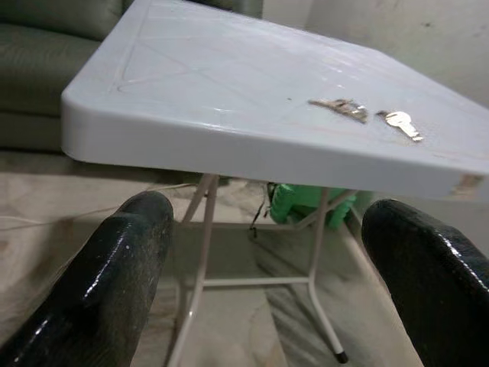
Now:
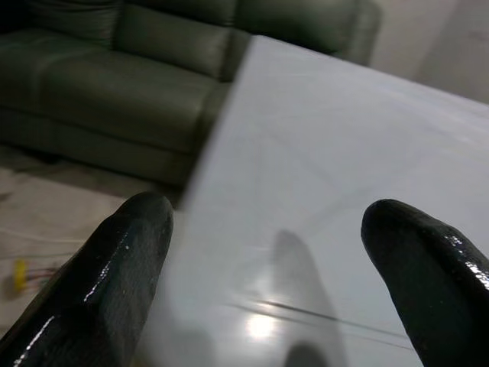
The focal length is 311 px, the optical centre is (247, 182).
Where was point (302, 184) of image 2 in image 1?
[160, 65]
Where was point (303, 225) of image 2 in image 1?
[155, 77]
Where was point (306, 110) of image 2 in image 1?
[177, 36]
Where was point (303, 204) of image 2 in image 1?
[158, 71]
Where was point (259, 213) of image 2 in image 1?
[126, 71]
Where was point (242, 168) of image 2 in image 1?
[117, 57]
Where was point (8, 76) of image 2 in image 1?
out of view
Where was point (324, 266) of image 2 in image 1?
[163, 88]
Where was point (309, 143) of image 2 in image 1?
[172, 50]
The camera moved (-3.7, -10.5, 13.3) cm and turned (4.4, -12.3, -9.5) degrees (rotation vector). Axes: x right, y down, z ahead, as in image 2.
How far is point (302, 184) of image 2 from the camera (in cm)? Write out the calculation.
Match in image 1: (160, 65)
Lens distortion: small
Without the rotation = (160, 65) rotated by (-4.4, 12.3, 9.5) degrees = (247, 88)
Shift in y = 88 - 184 = -96 px
Pixels from centre = 88 - 182 = -94 px
Depth = (focal length × move down - pixels from centre × move ahead) / shift = (311 × (-10.5) - (-94) × 13.3) / (-96) = (-3265.5 - (-1250.2)) / (-96) = -2015.3 / (-96) = 21.0 cm
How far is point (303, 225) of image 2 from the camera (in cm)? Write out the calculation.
Match in image 1: (155, 77)
Lens distortion: small
Without the rotation = (155, 77) rotated by (-4.4, 12.3, 9.5) degrees = (241, 98)
Shift in y = 98 - 225 = -127 px
Pixels from centre = 98 - 182 = -84 px
Depth = (focal length × move down - pixels from centre × move ahead) / shift = (311 × (-10.5) - (-84) × 13.3) / (-127) = (-3265.5 - (-1117.2)) / (-127) = -2148.3 / (-127) = 16.9 cm
